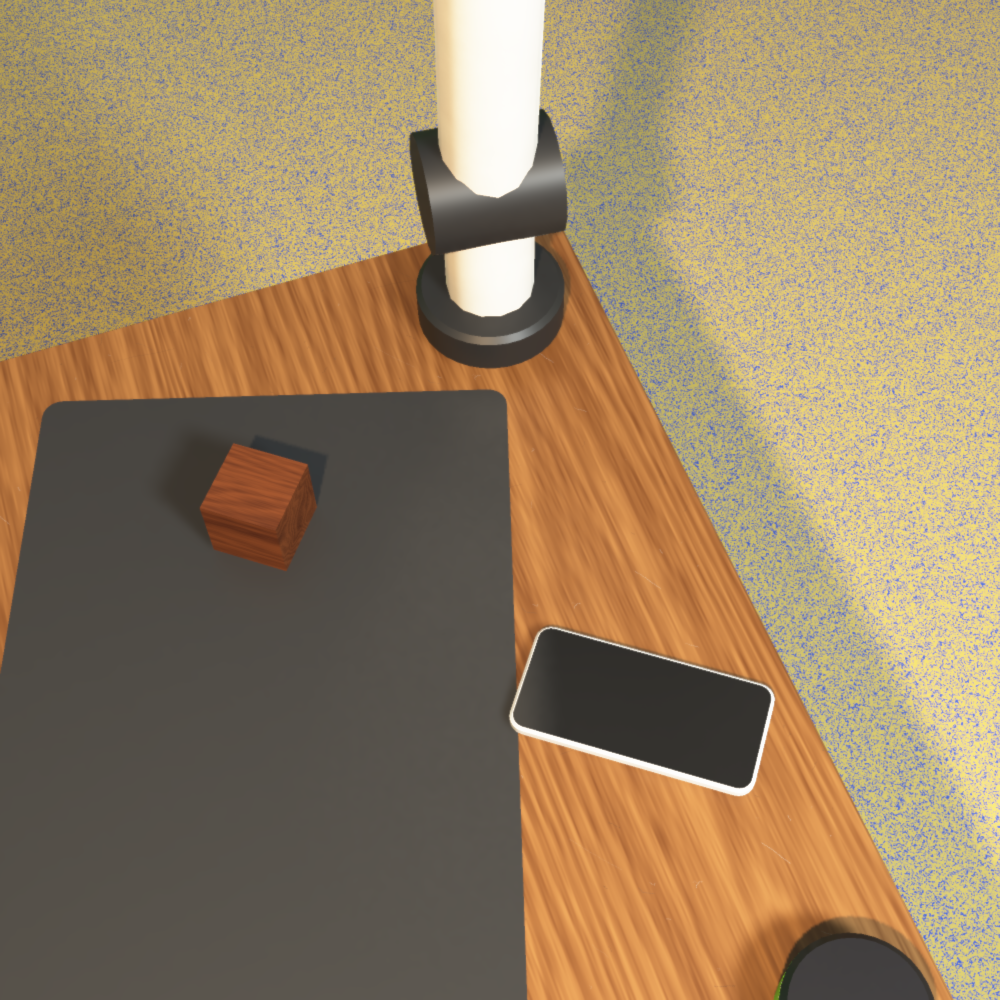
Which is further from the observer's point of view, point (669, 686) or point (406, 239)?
point (406, 239)

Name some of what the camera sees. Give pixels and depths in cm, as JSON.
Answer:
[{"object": "phone", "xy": [643, 710], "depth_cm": 93.9}]

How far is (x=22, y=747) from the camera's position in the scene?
93.9cm

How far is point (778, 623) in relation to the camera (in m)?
1.897

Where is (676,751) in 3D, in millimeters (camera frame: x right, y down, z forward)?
(107, 153, 924)

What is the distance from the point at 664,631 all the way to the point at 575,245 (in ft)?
4.370

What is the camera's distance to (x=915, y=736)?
181.6 cm

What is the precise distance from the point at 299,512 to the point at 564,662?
20.0cm

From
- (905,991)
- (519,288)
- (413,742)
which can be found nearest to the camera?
(905,991)

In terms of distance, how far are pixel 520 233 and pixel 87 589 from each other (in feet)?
1.204

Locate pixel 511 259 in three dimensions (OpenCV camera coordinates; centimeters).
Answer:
(0.8, -16.2, 102.6)

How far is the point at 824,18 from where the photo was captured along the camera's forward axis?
247.9cm

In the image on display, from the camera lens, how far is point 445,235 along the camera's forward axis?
0.975m

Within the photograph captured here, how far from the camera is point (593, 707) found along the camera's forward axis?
0.940 meters

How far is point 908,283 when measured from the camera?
2.183 meters

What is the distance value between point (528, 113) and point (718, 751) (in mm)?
401

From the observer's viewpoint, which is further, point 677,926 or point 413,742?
point 413,742

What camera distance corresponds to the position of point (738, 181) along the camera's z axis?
90.23 inches
